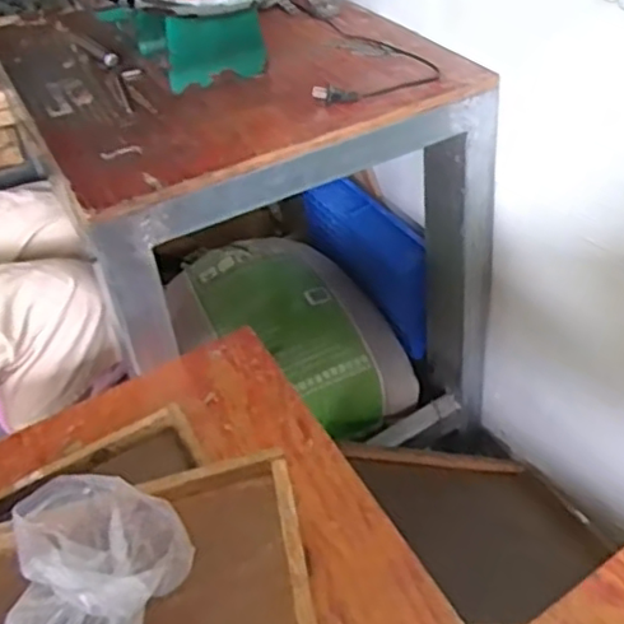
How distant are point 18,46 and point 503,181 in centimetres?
71.4

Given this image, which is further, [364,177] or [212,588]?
[364,177]

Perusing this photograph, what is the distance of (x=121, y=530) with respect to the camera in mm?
559

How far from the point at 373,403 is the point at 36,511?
731 millimetres

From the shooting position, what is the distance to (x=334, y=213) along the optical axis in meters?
1.30

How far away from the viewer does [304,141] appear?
76.7 centimetres

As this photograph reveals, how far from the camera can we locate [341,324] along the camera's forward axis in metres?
1.25

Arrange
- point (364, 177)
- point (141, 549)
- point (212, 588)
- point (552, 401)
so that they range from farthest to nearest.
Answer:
point (364, 177)
point (552, 401)
point (212, 588)
point (141, 549)

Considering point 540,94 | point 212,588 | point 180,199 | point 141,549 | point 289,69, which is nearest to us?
point 141,549

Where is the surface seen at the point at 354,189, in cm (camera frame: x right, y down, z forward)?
(7.8, -22.3, 126.3)

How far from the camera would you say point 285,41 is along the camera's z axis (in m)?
1.01

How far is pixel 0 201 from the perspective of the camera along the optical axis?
1.03m

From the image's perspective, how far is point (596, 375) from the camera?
989 mm

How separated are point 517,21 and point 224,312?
2.186ft

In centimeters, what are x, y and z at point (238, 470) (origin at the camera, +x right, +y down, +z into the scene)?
(-5.8, 12.9, 67.2)

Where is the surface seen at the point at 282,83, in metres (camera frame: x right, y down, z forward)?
(-0.038, -0.294, 0.891)

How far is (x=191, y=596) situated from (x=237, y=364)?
25.8 centimetres

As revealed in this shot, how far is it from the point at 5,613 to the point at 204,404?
243 millimetres

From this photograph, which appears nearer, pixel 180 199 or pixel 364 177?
pixel 180 199

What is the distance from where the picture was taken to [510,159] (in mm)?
910

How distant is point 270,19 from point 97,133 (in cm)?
39.0

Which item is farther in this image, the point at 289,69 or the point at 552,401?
the point at 552,401

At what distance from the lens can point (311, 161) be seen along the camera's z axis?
780 mm
